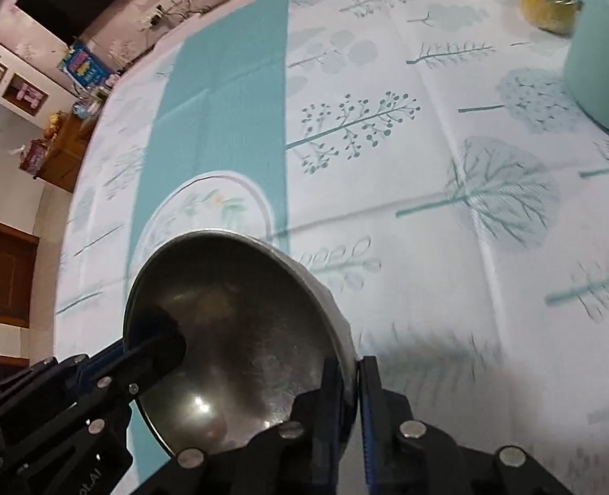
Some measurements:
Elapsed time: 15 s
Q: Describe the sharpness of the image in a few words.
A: Slightly soft and grainy
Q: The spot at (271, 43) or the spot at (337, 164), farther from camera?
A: The spot at (271, 43).
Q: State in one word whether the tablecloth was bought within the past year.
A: Unknown
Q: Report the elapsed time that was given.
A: The elapsed time given is 15 seconds.
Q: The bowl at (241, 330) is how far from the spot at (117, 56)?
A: 2351 millimetres.
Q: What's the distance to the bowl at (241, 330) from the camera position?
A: 146 millimetres.
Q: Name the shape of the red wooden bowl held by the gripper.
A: The bowl is round, but it looks like grey metal rather than red wood.
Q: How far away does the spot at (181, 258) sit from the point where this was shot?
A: 135 millimetres.
